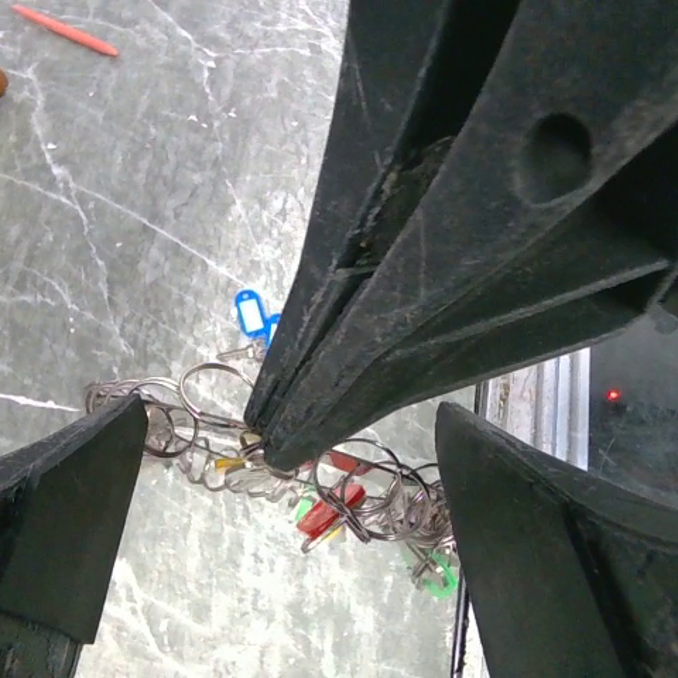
how far r the fingers from the keys at (329, 512)
In millimetres, please. Reply in plain English.
=> The distance separating the keys at (329, 512) from the fingertips is 319 mm.
